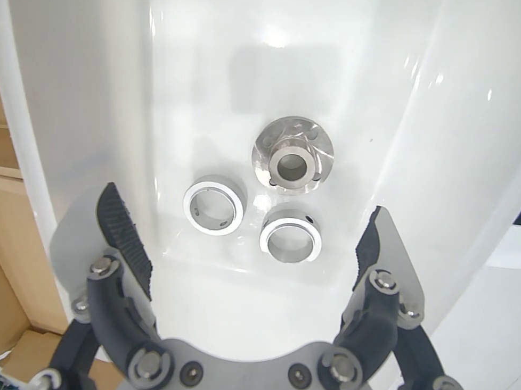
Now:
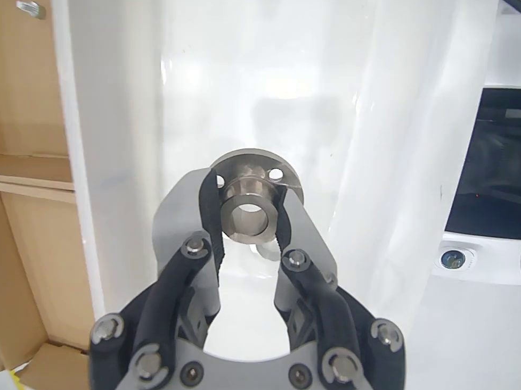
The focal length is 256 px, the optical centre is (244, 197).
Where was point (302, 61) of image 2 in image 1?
[350, 6]
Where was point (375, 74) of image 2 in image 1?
[446, 32]
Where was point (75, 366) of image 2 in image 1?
hidden
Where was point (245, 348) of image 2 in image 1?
[247, 342]
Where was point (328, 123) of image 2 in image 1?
[375, 95]
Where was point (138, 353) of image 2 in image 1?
on the gripper
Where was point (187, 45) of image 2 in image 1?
out of view
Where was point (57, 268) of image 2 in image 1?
[32, 256]
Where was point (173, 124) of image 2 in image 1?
[166, 88]
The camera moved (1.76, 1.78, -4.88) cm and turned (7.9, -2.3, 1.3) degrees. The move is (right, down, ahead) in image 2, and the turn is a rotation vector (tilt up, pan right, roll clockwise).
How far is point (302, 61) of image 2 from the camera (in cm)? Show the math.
Match in image 1: (350, 6)
Lens distortion: too large to triangulate
Estimated depth ≈ 19.8 cm
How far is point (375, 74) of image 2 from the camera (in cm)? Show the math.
Match in image 1: (446, 32)
Lens distortion: too large to triangulate
Estimated depth ≈ 19.1 cm
